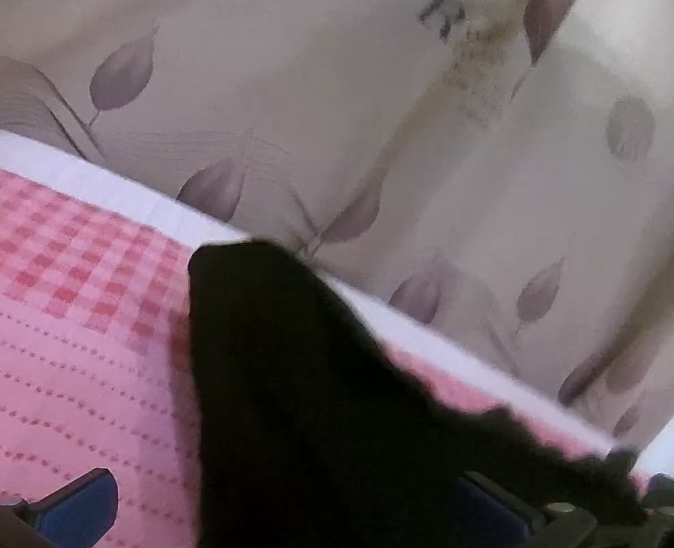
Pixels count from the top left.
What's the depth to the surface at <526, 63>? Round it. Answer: Approximately 41 cm.
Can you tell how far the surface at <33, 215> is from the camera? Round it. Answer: Approximately 32 cm.
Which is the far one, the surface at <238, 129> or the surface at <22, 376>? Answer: The surface at <238, 129>.
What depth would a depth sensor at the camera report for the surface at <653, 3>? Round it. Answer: Approximately 44 cm.
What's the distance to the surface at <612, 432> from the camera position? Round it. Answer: Approximately 71 cm.
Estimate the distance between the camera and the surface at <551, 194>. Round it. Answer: Approximately 54 cm.
